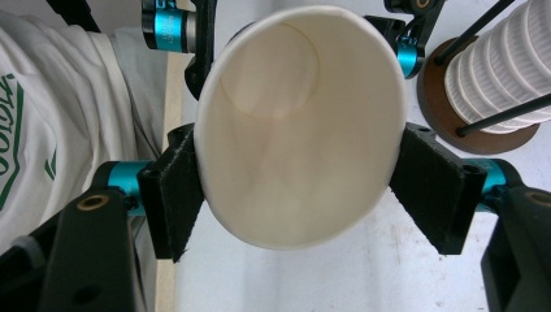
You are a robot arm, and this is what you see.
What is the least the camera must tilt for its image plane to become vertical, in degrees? ~77°
